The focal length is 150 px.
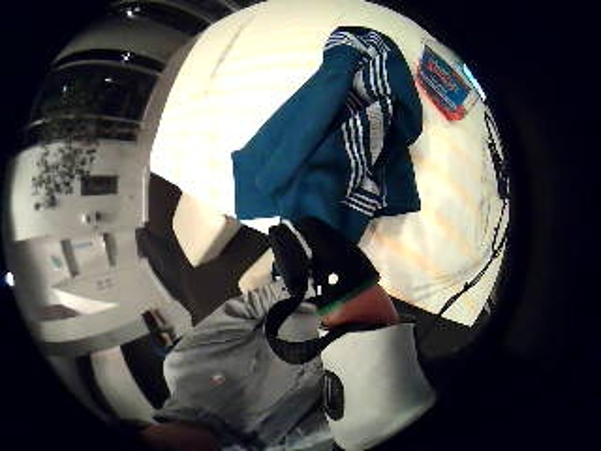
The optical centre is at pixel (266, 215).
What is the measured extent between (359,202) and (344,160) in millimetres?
58

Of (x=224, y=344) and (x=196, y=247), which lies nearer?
(x=224, y=344)

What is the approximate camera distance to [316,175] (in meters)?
0.19

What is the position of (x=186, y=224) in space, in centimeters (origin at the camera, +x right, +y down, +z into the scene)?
(-56.3, 6.4, 94.9)

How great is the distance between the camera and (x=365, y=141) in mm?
150

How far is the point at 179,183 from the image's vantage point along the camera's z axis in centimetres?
43.9

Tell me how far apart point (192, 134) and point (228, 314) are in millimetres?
556

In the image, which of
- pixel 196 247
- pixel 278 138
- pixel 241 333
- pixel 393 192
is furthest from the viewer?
pixel 196 247

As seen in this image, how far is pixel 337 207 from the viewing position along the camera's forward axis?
0.605ft

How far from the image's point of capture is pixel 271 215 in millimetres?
258

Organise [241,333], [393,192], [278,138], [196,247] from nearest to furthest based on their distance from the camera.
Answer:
[393,192], [278,138], [241,333], [196,247]

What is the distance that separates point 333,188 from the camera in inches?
7.23

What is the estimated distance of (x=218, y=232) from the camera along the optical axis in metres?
0.79

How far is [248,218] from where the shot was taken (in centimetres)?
28.7

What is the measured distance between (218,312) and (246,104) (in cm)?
56.3

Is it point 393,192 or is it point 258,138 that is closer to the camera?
point 393,192

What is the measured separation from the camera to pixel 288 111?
202 mm

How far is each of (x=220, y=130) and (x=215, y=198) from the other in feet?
0.55

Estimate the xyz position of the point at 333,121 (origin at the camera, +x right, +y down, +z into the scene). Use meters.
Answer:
(0.090, -0.127, 0.162)

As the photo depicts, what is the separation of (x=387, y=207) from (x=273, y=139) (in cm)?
20.2

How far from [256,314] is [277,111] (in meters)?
0.51

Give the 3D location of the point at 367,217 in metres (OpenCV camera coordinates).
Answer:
(0.131, 0.002, 0.166)

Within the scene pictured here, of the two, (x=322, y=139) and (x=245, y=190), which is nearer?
(x=322, y=139)
